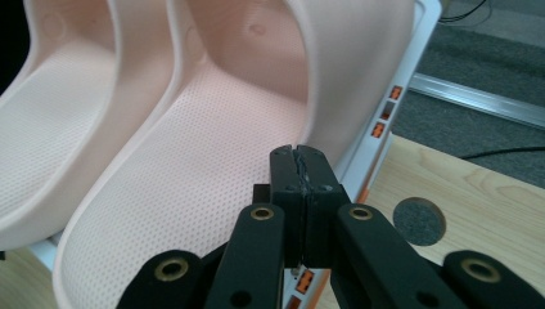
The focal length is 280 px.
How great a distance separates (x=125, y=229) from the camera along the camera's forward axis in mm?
119

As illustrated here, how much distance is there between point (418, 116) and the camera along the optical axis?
3.449ft

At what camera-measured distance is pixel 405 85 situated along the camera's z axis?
0.16m

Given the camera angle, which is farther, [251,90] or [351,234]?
[251,90]

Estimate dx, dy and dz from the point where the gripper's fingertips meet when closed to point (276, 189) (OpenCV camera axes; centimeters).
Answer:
(-0.7, 0.4, -3.3)

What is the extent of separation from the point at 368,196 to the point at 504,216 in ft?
0.41

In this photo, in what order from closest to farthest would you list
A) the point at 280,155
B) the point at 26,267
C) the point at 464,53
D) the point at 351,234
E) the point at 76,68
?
the point at 351,234
the point at 280,155
the point at 76,68
the point at 26,267
the point at 464,53

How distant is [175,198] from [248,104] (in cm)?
6.7

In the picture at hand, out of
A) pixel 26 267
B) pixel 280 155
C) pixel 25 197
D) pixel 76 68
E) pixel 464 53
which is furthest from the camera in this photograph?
pixel 464 53

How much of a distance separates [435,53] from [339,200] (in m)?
1.34

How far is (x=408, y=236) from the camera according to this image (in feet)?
0.92

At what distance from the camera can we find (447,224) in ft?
0.91

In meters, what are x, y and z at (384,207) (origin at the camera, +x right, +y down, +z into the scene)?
(0.119, 0.057, 0.295)

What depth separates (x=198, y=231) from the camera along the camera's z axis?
0.389 feet

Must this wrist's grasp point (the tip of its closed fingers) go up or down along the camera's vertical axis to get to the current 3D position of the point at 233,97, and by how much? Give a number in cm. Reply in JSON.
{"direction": "up", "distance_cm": 4.1}

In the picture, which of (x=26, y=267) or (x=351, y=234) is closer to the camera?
(x=351, y=234)

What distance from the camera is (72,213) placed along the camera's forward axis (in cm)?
15.2

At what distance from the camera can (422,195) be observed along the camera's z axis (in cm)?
29.4

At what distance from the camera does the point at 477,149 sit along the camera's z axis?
37.49 inches

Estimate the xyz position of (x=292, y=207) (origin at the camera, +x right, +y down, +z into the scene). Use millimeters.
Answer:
(6, 15, 79)

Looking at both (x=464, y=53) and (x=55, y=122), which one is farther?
(x=464, y=53)

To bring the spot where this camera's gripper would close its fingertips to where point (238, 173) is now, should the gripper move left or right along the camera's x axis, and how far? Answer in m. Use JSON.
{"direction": "left", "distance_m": 0.026}

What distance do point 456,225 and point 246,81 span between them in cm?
25.2

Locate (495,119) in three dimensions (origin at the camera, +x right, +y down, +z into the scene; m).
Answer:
(0.799, -0.125, 0.991)

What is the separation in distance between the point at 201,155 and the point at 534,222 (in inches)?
12.28

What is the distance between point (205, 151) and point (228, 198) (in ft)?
0.12

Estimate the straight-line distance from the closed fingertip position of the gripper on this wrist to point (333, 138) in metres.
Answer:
0.03
